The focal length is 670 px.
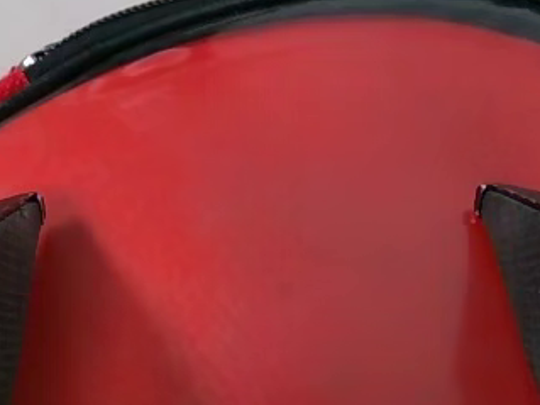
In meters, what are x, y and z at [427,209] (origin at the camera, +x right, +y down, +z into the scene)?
(0.024, 0.001, 0.107)

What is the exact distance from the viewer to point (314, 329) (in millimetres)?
96

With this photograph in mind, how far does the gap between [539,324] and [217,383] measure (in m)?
0.043

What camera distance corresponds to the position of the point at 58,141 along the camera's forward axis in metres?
0.110

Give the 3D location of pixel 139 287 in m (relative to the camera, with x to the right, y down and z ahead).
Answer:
(-0.020, 0.013, 0.101)

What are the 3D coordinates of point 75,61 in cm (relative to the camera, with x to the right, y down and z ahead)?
(-3.5, -2.5, 11.6)

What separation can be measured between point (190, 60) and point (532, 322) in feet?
0.225

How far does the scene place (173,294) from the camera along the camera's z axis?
100mm

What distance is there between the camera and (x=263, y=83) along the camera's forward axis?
0.387 feet

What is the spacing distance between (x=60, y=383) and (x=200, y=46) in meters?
0.063

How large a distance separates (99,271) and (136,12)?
0.050 meters

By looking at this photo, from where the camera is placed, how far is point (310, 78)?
119 mm

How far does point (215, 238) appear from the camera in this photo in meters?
0.103

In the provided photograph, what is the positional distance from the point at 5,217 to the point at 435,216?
64mm

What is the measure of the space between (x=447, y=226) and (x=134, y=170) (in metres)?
0.050

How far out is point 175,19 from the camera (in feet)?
0.401

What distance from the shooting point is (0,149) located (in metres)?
0.109

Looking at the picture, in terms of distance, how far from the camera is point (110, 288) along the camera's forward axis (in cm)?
10.1
